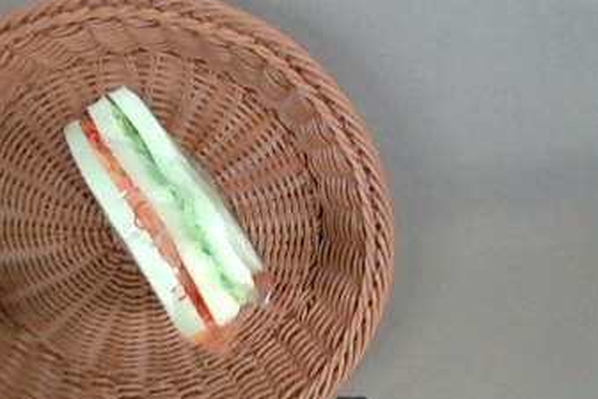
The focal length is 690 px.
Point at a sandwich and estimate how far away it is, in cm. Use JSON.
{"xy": [165, 210], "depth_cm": 34.7}
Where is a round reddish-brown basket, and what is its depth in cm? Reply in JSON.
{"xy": [23, 298], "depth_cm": 44.8}
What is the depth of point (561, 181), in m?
0.435
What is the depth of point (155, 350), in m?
0.454
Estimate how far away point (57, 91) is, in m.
0.410
